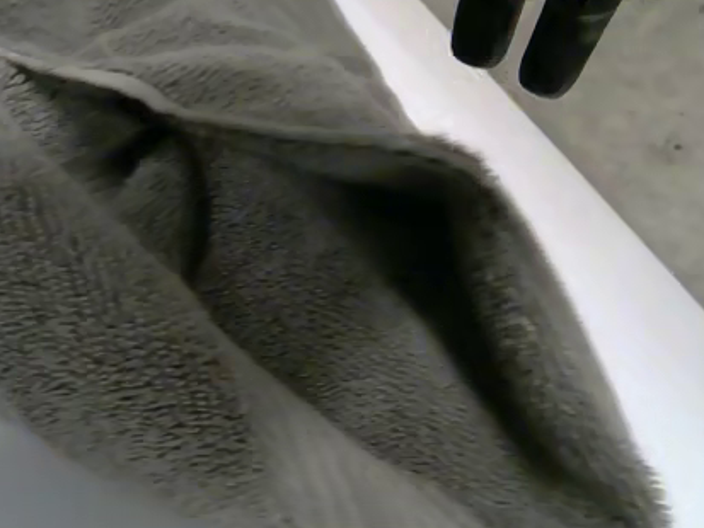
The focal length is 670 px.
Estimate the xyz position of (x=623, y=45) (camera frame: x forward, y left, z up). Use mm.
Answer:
(638, -249, 203)

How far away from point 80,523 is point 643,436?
0.335 meters

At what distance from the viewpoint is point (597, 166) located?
670mm

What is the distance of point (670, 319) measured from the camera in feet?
1.910

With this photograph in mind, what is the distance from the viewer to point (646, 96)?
2.090 feet

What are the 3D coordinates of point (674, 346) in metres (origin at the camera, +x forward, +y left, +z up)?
(0.547, -0.248, -0.064)

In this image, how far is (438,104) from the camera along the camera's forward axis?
0.565 meters

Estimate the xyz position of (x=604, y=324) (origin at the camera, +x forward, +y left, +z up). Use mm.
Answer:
(491, -175, -42)

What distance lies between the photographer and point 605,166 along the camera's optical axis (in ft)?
2.189

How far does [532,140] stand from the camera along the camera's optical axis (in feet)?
2.151

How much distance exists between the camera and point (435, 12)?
722mm

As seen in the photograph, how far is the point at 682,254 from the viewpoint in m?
0.647

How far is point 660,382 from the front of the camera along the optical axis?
1.608ft
